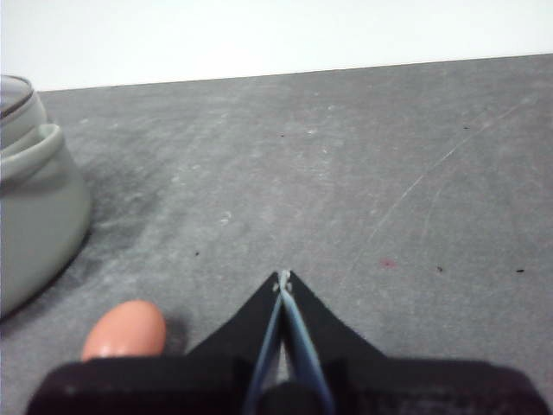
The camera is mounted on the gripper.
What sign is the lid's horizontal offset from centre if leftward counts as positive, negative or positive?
positive

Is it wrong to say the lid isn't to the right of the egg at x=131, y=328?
no

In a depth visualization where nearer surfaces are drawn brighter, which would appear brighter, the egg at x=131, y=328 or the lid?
the egg

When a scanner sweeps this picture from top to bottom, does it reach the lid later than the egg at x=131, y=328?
no

